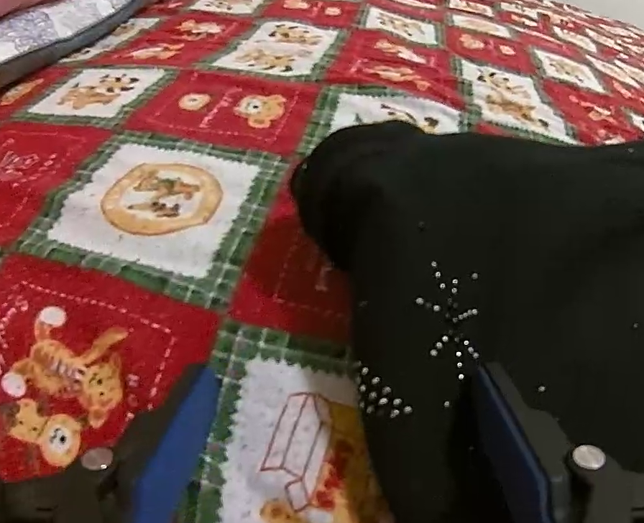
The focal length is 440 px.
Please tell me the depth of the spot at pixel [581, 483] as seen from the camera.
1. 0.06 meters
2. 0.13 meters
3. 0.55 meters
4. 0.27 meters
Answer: 1. 0.06 meters
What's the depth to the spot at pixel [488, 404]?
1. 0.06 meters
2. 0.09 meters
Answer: 2. 0.09 meters
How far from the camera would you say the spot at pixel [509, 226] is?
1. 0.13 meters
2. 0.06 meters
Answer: 1. 0.13 meters
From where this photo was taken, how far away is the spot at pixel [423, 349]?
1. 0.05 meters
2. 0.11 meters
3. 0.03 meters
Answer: 2. 0.11 meters
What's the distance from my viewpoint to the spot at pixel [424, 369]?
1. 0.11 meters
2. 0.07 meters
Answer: 1. 0.11 meters
